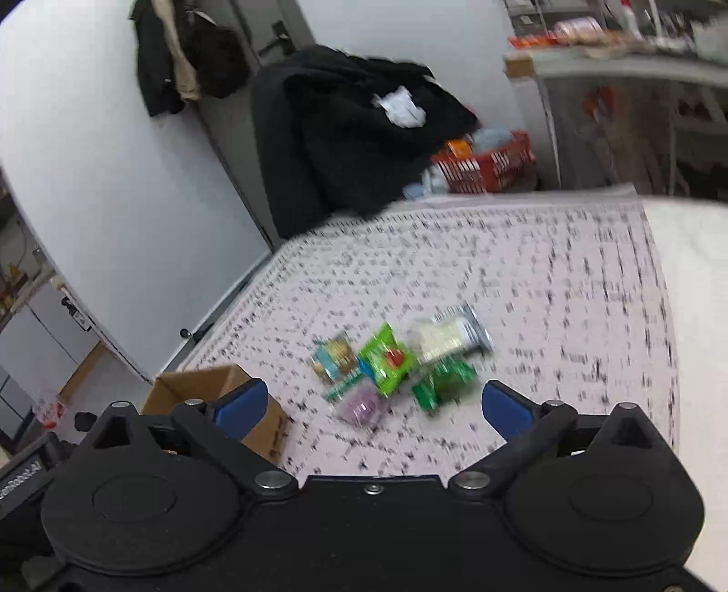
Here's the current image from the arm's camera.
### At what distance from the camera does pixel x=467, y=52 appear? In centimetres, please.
Looking through the camera, pixel x=467, y=52 is about 67.1 centimetres away.

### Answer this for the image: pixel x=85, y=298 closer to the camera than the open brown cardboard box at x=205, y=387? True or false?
False.

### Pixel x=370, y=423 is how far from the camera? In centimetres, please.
From the lens, pixel x=370, y=423 is about 29.1 centimetres away.

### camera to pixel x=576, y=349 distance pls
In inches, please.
From the lens, pixel x=576, y=349 is about 10.1 inches away.

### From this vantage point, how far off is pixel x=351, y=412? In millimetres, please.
Along the camera's viewing axis, pixel x=351, y=412 is 289 millimetres out.

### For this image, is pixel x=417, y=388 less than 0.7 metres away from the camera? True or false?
True.

